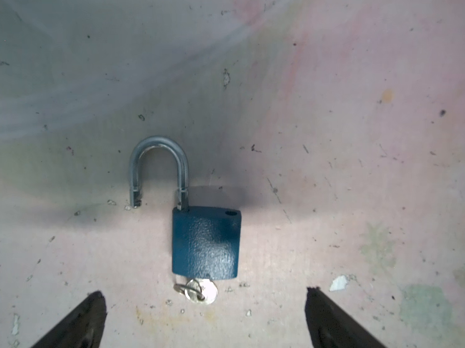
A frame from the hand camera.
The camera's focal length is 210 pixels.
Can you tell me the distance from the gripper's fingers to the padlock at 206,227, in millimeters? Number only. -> 32
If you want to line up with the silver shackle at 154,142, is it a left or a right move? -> left
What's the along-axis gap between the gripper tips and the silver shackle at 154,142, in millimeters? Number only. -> 49
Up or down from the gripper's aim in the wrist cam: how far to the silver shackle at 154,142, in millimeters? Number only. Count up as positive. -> +53
